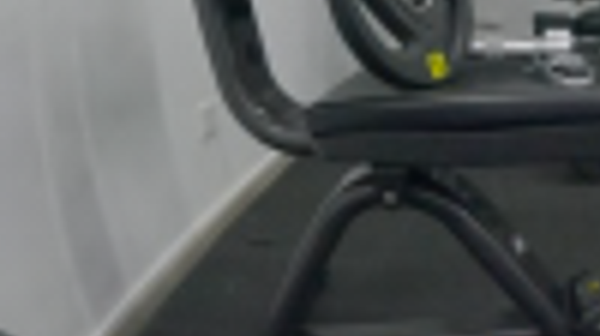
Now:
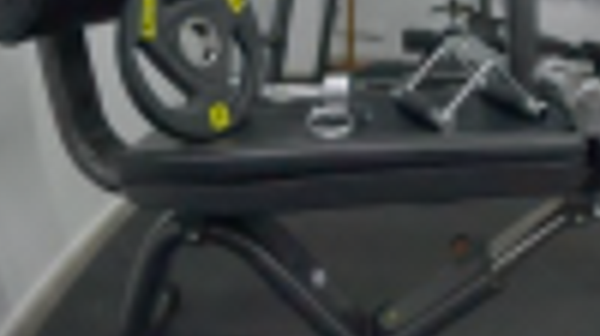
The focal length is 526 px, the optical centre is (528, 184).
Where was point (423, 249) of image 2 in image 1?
[578, 228]
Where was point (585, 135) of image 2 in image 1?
out of view
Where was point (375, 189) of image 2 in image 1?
out of view
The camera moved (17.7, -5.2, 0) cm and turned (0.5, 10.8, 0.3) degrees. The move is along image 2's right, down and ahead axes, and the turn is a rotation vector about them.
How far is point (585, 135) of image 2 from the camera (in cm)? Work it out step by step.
In image 1: out of view, so can't triangulate
Depth ≈ 71.2 cm
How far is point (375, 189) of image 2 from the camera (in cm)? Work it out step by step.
In image 1: out of view, so can't triangulate
Depth ≈ 61.3 cm
